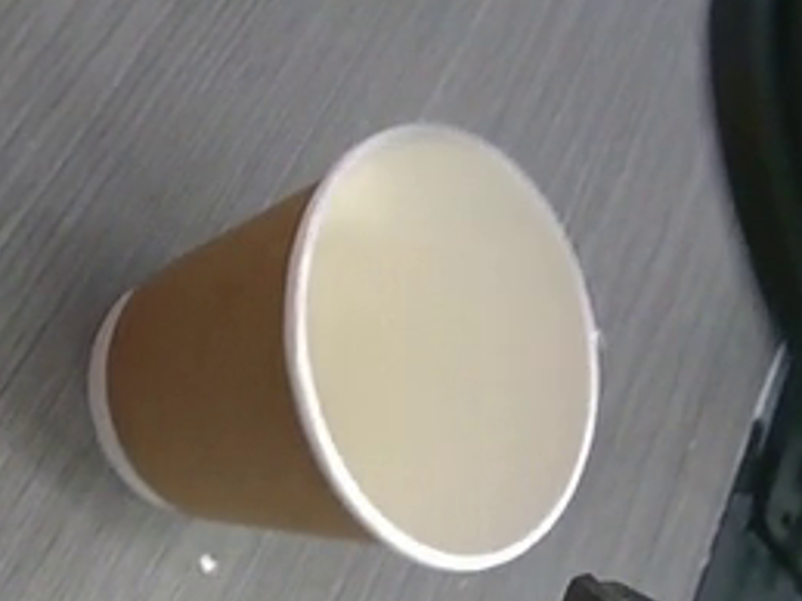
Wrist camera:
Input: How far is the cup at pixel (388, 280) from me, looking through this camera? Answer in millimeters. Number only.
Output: 270
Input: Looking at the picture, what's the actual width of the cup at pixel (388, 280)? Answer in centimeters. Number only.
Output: 10.3
